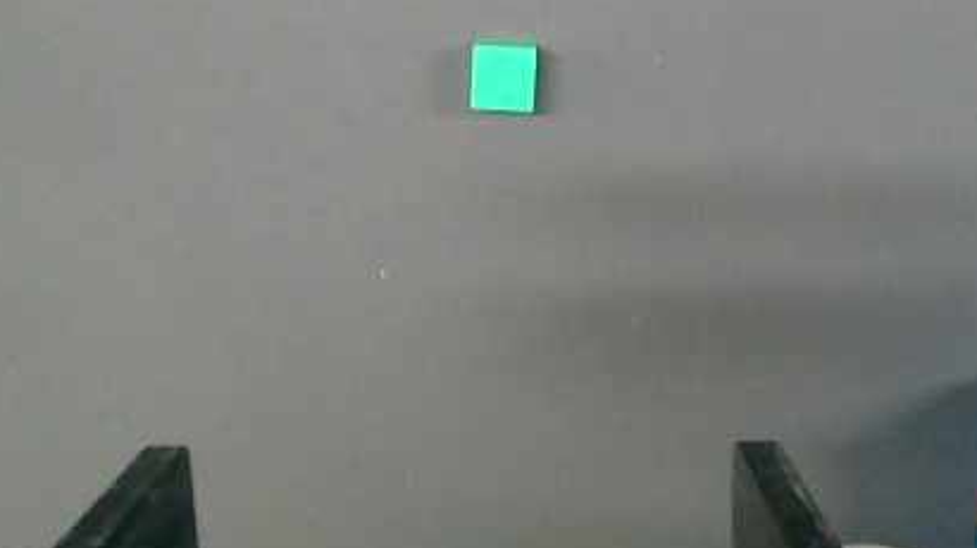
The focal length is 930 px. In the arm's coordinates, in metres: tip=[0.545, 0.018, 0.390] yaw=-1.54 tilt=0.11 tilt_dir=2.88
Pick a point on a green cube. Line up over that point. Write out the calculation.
Green cube: pixel (503, 72)
Going straight down, the gripper lands at: (527, 133)
Error right in the picture ≈ -0.012 m
Error up in the picture ≈ 0.039 m
Picture right, in the arm's axes = (cos(yaw), sin(yaw)) = (cos(-1.54), sin(-1.54)) = (0.031, -1.000)
Picture up, in the arm's axes = (-sin(yaw), cos(yaw)) = (1.000, 0.031)
Move = error right × picture right + error up × picture up = -0.012 × (0.031, -1.000) + 0.039 × (1.000, 0.031) = (0.039, 0.013) m
Goal = tip + move = (0.545, 0.018) + (0.039, 0.013) = (0.584, 0.031) m
Length of the move = √(0.039² + 0.013²) = 0.041 m
Lined up to begin with (within 0.02 m)? 0.041 ≥ 0.02, so no
